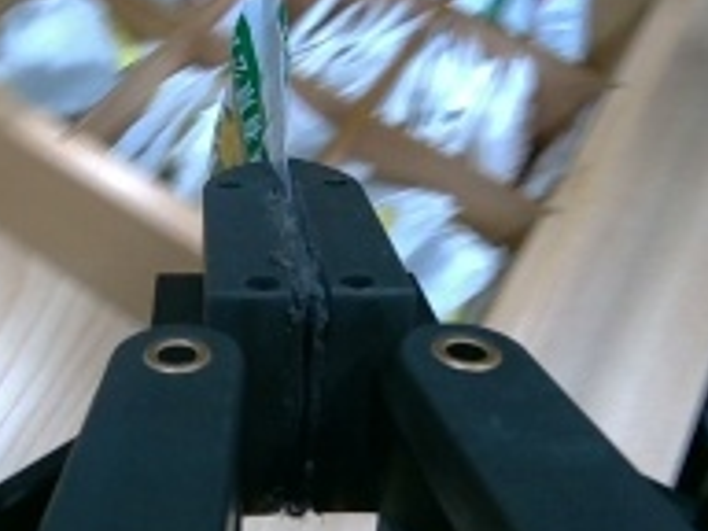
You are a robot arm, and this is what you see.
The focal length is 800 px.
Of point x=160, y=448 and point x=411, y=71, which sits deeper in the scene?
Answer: point x=411, y=71
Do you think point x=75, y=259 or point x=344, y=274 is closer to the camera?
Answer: point x=344, y=274
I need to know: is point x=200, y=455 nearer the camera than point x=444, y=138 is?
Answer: yes
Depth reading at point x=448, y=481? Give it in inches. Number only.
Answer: 2.7
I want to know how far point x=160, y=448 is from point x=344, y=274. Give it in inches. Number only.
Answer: 1.3
